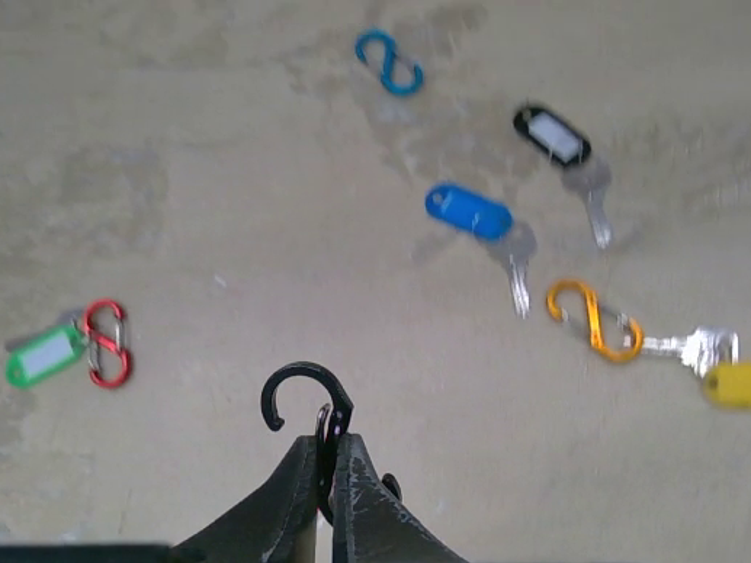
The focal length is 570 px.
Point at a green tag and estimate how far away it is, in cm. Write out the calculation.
Position in the image: (58, 347)
Edges: (8, 378), (81, 334)
Size in pixels = sqrt((81 - 8)^2 + (378 - 334)^2) = 85 px
Physical size ≈ 5.0 cm
Distance = focal length * physical size / size in pixels = 570 * 5.0 / 85 = 33.5 cm
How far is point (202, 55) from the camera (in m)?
0.36
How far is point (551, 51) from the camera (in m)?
0.33
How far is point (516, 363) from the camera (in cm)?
28.0
